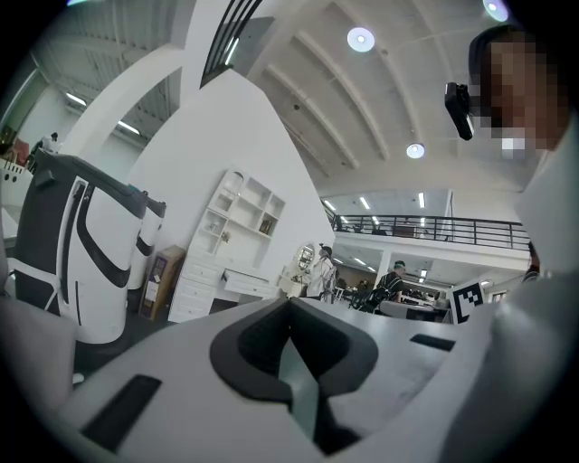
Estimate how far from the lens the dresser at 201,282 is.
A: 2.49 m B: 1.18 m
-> B: 1.18 m
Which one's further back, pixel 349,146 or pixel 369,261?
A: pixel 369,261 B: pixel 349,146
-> A: pixel 369,261
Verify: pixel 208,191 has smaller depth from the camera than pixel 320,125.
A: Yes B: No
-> A: Yes
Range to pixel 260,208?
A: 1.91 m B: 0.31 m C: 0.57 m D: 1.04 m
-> A: 1.91 m
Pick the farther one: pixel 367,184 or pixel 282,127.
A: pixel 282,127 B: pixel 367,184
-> B: pixel 367,184
